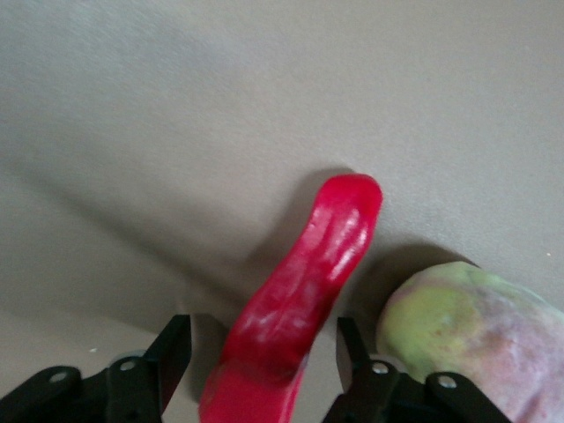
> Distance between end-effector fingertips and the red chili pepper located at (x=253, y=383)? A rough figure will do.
Something like 4 cm.
